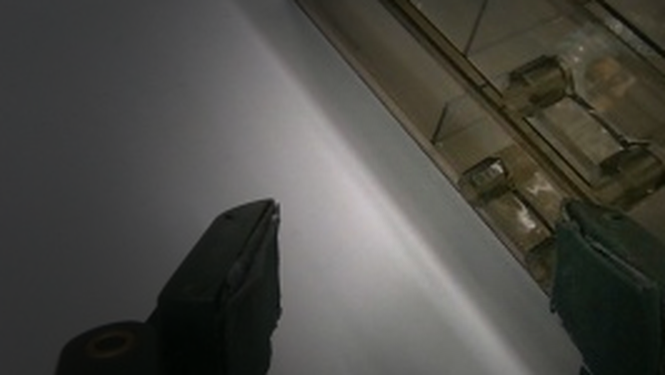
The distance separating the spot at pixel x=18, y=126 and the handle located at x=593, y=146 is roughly 6 inches.
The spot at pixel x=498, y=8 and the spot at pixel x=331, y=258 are 3 inches apart.
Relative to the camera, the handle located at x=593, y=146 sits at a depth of 4 inches.
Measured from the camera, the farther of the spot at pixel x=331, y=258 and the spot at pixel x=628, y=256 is the spot at pixel x=331, y=258.
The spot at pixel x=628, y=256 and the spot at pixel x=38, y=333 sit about 5 inches from each other.
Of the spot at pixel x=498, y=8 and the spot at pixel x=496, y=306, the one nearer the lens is the spot at pixel x=498, y=8.
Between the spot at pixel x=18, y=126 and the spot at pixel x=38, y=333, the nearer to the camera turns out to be the spot at pixel x=38, y=333.
